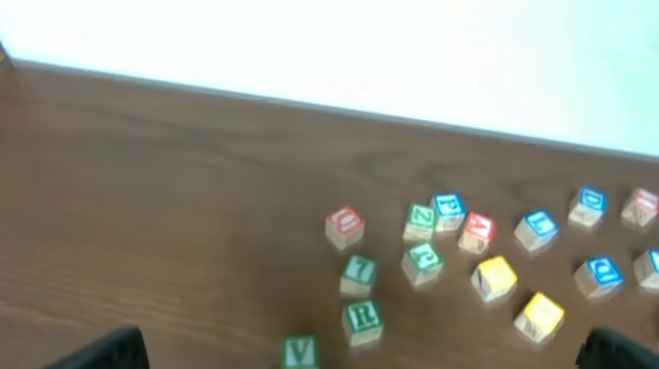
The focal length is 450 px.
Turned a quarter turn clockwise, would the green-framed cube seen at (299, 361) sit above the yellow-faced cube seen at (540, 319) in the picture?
Yes
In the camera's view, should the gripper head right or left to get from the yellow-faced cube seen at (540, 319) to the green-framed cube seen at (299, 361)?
Left
